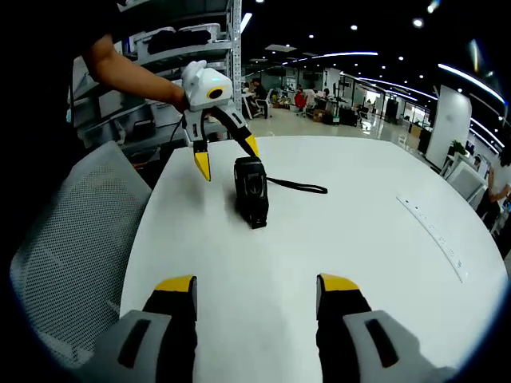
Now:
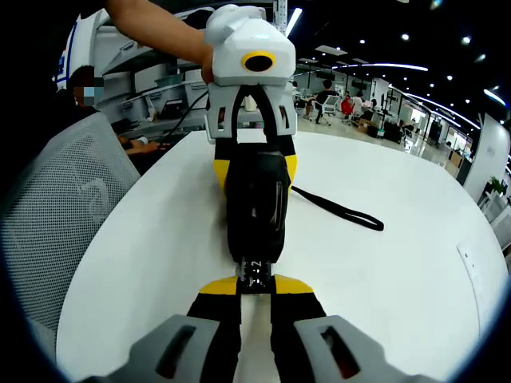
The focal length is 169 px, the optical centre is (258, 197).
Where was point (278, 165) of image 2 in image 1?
[260, 167]
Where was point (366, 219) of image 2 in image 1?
[314, 187]
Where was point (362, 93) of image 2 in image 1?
[314, 84]
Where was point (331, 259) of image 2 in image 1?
[296, 211]
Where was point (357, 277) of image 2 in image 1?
[313, 217]
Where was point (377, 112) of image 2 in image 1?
[330, 101]
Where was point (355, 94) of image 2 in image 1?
[307, 86]
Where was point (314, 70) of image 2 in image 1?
[264, 68]
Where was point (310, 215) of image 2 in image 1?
[279, 191]
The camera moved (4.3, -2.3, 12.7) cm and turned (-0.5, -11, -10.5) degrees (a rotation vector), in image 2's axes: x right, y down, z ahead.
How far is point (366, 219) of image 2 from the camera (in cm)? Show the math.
Match in image 1: (314, 187)
Lens distortion: too large to triangulate
Estimated depth: about 18.8 cm
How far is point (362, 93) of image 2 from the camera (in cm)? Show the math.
Match in image 1: (314, 84)
Lens distortion: too large to triangulate
Estimated depth: about 422.1 cm
